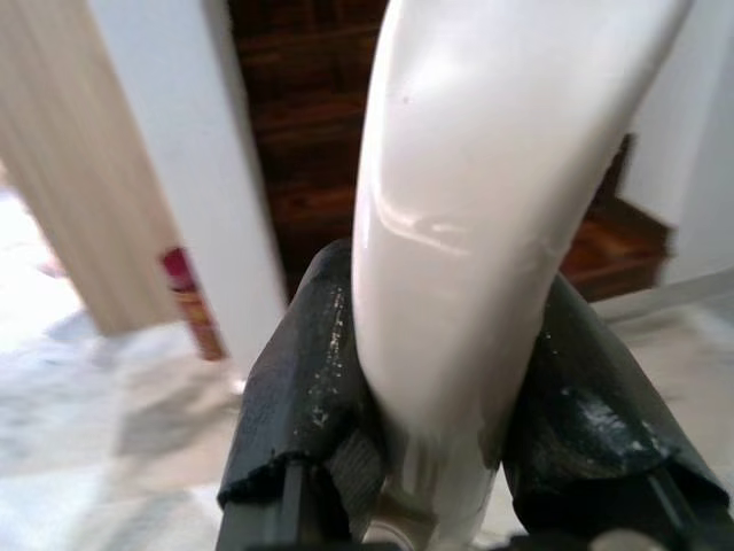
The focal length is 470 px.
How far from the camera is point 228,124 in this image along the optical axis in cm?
78.1

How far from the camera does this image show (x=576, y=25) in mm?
63

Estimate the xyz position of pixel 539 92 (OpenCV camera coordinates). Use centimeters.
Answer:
(2.5, -2.5, 6.7)

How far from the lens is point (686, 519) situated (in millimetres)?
72

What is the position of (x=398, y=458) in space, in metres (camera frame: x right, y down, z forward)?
(0.004, 0.026, 0.065)

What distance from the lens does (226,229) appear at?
82.4cm

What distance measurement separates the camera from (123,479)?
0.937 m

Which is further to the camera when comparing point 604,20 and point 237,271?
point 237,271

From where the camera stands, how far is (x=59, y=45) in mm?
953

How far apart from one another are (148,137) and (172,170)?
6.3 centimetres

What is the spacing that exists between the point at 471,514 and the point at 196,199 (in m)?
0.807

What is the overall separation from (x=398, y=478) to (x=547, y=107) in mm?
57

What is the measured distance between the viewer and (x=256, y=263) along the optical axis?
2.806ft

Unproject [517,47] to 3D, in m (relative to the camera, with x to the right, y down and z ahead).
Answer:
(0.021, -0.031, 0.066)

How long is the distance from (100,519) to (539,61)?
108.5 cm

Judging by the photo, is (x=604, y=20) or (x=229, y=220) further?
(x=229, y=220)

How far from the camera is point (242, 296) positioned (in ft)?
2.880

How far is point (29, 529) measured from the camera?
87.2 centimetres

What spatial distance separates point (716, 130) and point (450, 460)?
1129mm

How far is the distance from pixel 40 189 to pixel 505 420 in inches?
52.30

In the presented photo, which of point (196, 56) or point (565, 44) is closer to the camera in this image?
point (565, 44)
